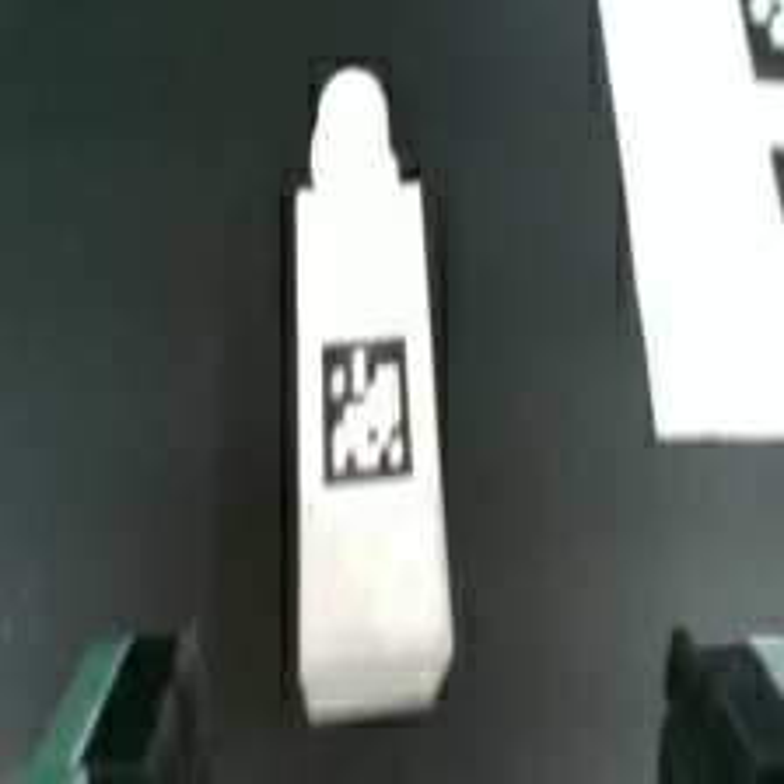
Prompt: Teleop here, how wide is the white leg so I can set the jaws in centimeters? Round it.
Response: 3 cm.

